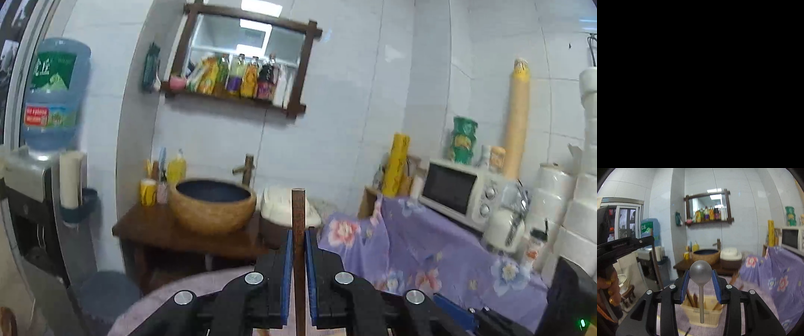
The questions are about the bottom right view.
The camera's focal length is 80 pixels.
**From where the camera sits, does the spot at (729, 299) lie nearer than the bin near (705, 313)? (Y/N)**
Y

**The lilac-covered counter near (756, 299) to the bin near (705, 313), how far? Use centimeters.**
22.3

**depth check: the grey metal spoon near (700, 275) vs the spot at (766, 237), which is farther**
spot at (766, 237)

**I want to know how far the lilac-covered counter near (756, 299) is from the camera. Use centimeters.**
5.2

